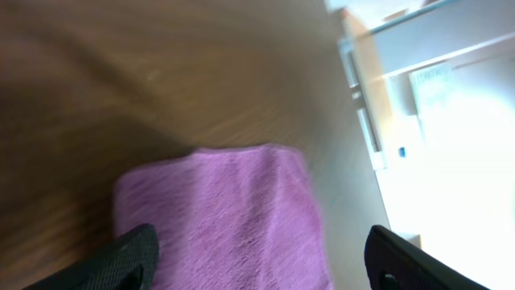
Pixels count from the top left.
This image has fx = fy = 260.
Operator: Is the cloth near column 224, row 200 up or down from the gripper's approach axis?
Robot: down
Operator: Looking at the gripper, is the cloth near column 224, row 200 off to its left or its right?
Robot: left
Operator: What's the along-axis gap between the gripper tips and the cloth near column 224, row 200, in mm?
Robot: 90
